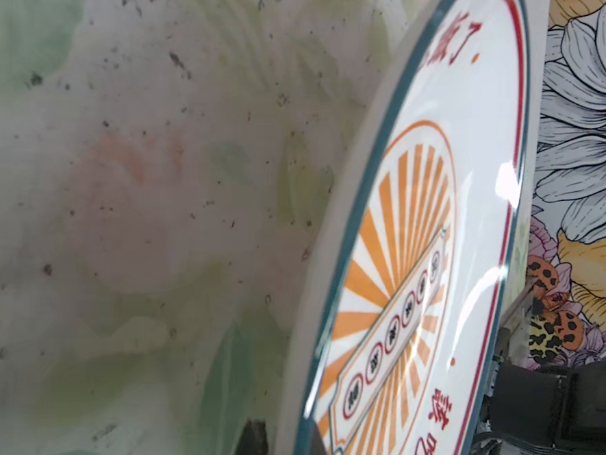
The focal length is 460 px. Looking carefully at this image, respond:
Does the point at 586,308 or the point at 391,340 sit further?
the point at 586,308

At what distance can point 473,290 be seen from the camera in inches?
8.84

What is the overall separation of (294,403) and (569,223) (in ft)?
2.461

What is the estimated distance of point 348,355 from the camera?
0.130m

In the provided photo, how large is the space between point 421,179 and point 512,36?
5.6 cm

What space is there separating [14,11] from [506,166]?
193 millimetres

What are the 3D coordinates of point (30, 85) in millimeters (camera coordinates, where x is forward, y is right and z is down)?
(96, -59, -29)

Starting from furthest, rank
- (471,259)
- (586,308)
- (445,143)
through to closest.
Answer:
(586,308)
(471,259)
(445,143)

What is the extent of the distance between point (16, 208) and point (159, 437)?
0.078 m

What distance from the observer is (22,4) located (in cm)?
9.2

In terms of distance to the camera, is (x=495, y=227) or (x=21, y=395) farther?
(x=495, y=227)

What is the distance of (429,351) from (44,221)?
157mm

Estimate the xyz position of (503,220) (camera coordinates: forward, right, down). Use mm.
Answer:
(224, 95, -4)

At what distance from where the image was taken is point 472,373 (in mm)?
229

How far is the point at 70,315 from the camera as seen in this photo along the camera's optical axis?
0.112 meters

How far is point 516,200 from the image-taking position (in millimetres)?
223

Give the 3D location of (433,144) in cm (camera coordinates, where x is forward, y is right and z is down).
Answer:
(16.4, 4.6, -2.8)

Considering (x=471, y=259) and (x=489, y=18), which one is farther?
(x=471, y=259)

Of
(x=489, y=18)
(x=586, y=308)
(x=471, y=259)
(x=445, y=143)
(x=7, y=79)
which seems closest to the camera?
(x=7, y=79)

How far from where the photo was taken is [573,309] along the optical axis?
2.361ft

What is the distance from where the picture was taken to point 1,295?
0.098 meters

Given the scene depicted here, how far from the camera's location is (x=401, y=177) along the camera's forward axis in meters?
0.145

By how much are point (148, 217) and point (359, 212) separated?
0.072 meters
